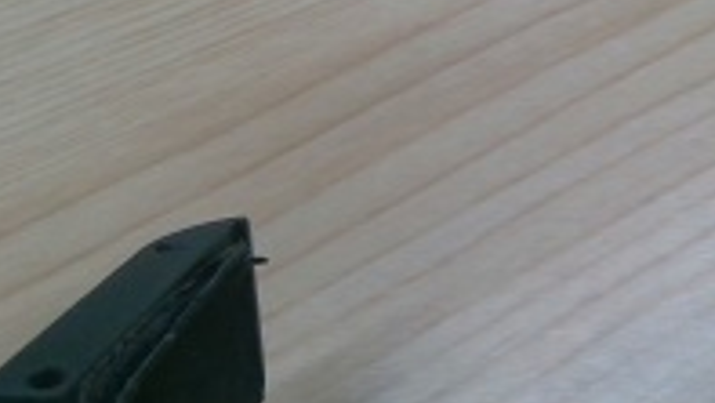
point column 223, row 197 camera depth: 5.6in
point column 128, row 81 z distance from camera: 6.3in
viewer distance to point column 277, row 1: 6.5in
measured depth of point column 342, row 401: 4.8in
